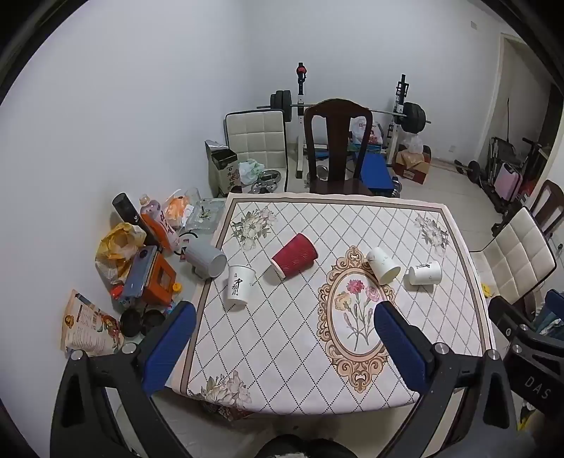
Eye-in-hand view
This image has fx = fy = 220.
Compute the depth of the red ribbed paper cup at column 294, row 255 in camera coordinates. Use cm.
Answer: It's 53.7 centimetres away.
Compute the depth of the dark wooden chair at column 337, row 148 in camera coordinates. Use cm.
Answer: It's 118.5 centimetres away.
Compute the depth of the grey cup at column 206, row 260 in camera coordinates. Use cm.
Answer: It's 53.1 centimetres away.
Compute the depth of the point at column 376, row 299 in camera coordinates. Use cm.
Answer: It's 50.6 centimetres away.
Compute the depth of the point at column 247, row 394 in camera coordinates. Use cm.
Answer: It's 38.2 centimetres away.
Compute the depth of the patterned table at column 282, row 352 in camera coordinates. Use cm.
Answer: It's 44.3 centimetres away.
